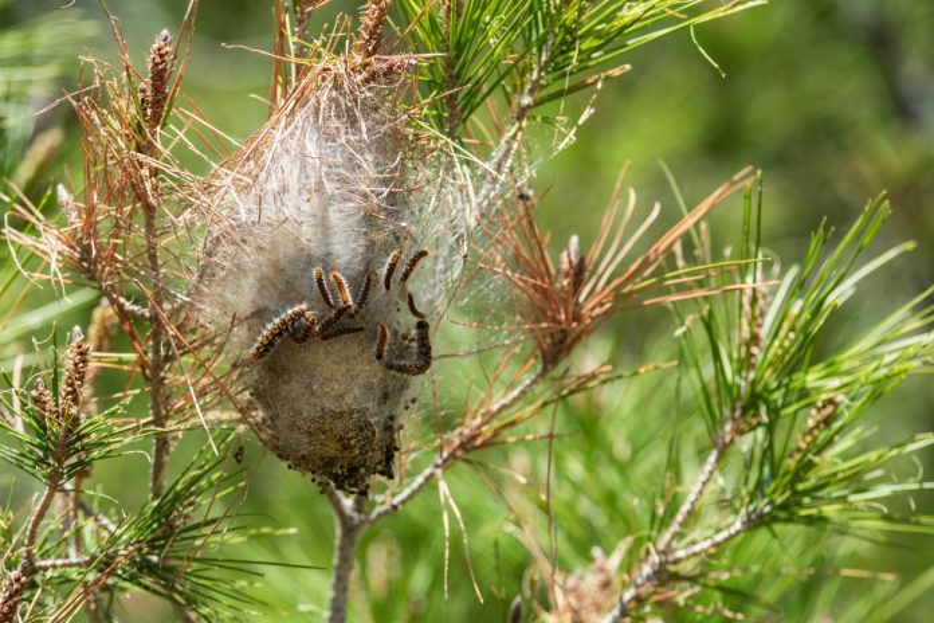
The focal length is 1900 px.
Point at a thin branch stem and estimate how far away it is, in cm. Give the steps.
Position in the image: (154, 339)
Opposite edges: (146, 167), (160, 494)
Apparent size = sqrt((160 - 146)^2 + (494 - 167)^2) = 327 px
True size ≈ 13.7 cm
Distance = focal length * true size / apparent size = 1900 * 13.7 / 327 = 79.6 cm
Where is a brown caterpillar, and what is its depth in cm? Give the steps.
Position in the image: (285, 325)
Opposite edges: (250, 353), (312, 312)
Apparent size = sqrt((312 - 250)^2 + (353 - 312)^2) = 74 px
True size ≈ 3.0 cm
Distance = focal length * true size / apparent size = 1900 * 3.0 / 74 = 77.0 cm
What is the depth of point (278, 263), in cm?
77.5
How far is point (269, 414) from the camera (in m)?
0.787
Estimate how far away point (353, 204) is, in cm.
76.5
